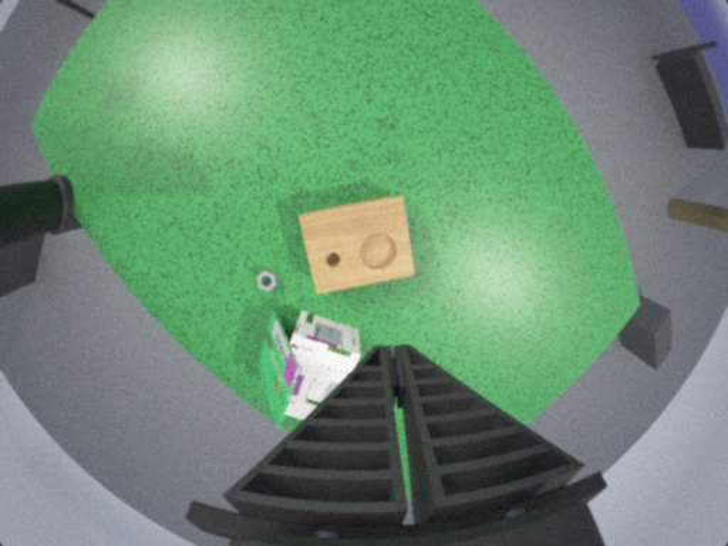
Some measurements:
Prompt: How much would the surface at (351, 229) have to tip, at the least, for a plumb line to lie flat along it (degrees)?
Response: approximately 90°

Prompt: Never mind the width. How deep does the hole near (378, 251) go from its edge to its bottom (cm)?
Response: approximately 0.7 centimetres

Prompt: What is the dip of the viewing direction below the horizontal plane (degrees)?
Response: approximately 73°

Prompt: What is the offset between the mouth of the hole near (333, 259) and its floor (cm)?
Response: approximately 1.3 centimetres

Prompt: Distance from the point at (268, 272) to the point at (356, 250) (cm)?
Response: approximately 9.9 centimetres

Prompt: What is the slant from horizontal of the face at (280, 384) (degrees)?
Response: approximately 64°

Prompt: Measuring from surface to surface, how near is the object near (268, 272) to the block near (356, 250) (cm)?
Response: approximately 4.5 centimetres

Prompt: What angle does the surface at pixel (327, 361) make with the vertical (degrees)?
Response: approximately 90°

